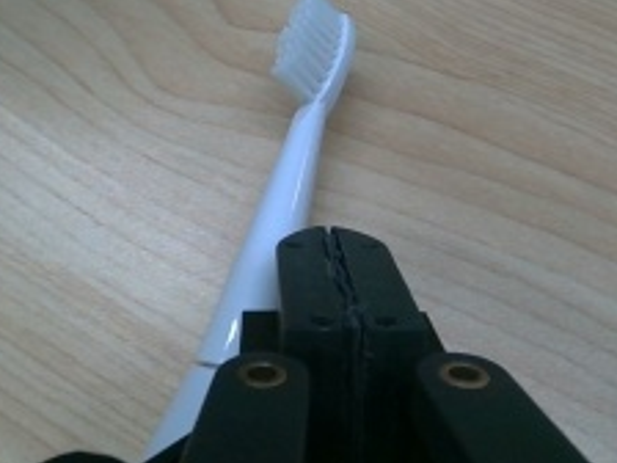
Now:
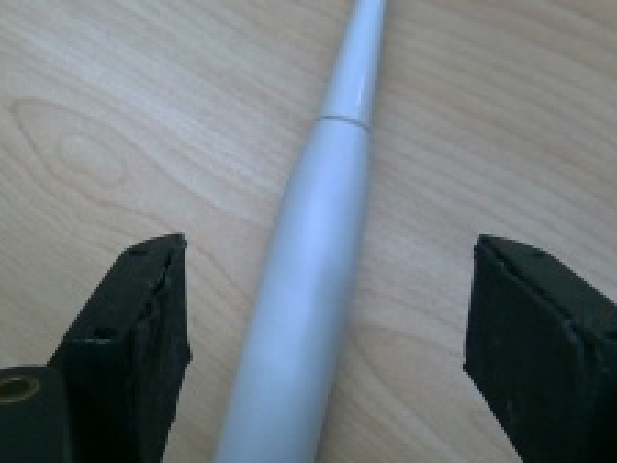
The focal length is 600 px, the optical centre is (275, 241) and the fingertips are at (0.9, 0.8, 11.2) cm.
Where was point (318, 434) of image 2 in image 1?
out of view
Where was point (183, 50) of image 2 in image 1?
[0, 239]
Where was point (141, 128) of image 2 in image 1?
out of view
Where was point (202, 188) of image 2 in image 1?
[12, 458]
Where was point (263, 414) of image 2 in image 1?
out of view
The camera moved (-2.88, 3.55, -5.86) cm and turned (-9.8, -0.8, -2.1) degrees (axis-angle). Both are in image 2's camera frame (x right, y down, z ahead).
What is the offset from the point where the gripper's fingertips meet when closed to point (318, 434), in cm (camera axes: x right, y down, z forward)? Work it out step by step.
Same point in image 1: out of view, so can't triangulate
Estimated depth ≈ 15.5 cm
Right of the camera = (x − centre x) × depth ÷ focal length = (318 − 275) × 15.5 ÷ 600 = 1.1 cm
Down from the camera = (y − centre y) × depth ÷ focal length = (434 − 241) × 15.5 ÷ 600 = 5.0 cm
From the fingertips = (right, down, depth) − fingertips = (1.1, 5.0, 15.5) − (0.9, 0.8, 11.2) = (0.2, 4.2, 4.3) cm
Would the fingertips close on that exact spot? no
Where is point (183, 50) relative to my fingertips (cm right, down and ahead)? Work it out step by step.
Same point in image 1: (0, 239)
Lens distortion: small
Without the rotation = (0, 239) rotated by (9.8, 0.8, 2.1) degrees = (8, 126)
Parallax in x = 8 − 183 = -175 px
Pixels from centre = 8 − 275 = -267 px
Depth = (focal length × move right − pixels from centre × move ahead) ÷ parallax = (600 × (-2.88) − (-267) × (-5.86)) ÷ (-175) = (-1728 − 1564.62) ÷ (-175) = -3292.62 ÷ (-175) = 18.8 cm
Right of the camera = (x − centre x) × depth ÷ focal length = (183 − 275) × 18.8 ÷ 600 = -2.9 cm
Down from the camera = (y − centre y) × depth ÷ focal length = (50 − 241) × 18.8 ÷ 600 = -6.0 cm
From the fingertips = (right, down, depth) − fingertips = (-2.9, -6.0, 18.8) − (0.9, 0.8, 11.2) = (-3.8, -6.8, 7.6) cm
Would the fingertips close on that exact spot? no
